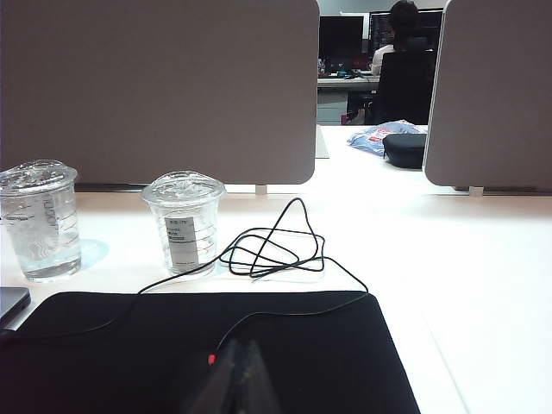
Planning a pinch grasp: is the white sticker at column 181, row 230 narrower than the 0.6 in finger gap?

nope

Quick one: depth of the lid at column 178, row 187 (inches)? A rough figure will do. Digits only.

18

